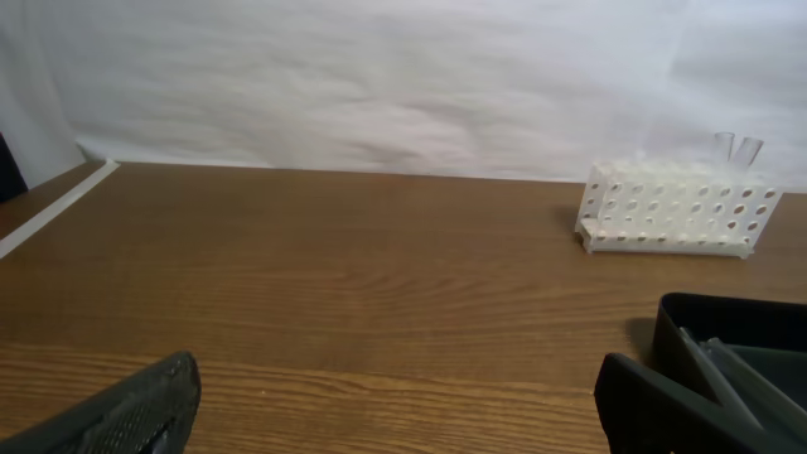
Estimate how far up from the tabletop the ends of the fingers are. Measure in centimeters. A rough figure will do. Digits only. 18
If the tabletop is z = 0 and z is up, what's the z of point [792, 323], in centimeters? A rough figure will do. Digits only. 3
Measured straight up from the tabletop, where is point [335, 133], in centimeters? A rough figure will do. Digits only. 6
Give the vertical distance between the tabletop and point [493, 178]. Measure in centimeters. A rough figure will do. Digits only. 0
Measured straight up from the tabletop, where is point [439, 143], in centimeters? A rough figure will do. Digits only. 5
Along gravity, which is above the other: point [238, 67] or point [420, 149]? point [238, 67]
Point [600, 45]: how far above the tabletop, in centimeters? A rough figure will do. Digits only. 19
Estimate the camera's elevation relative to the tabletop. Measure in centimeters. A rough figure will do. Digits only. 26
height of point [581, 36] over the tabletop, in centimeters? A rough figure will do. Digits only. 20
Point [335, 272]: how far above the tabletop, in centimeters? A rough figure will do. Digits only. 0
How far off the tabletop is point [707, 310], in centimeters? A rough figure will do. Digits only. 3
